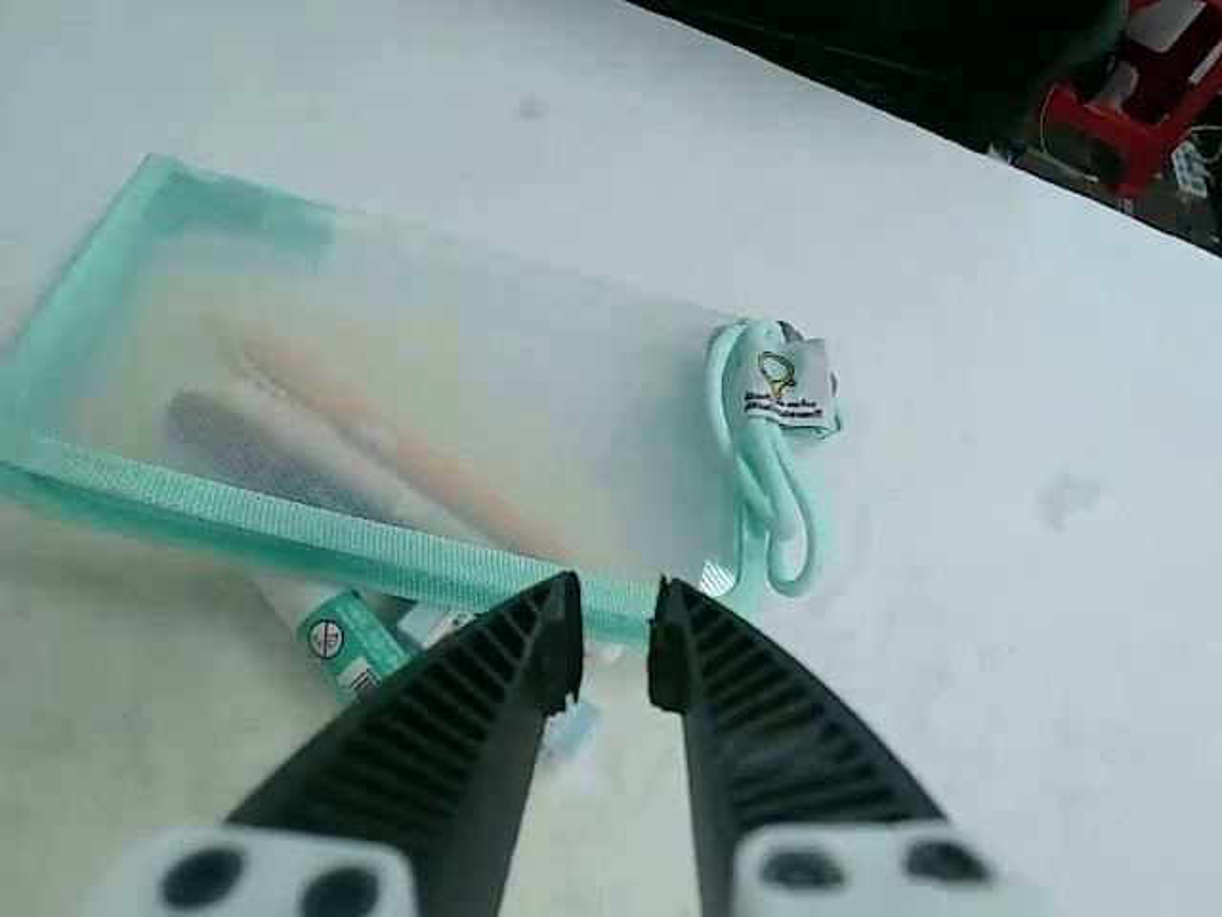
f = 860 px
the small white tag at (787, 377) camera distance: 10.7 inches.
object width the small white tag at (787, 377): 1.2 inches.
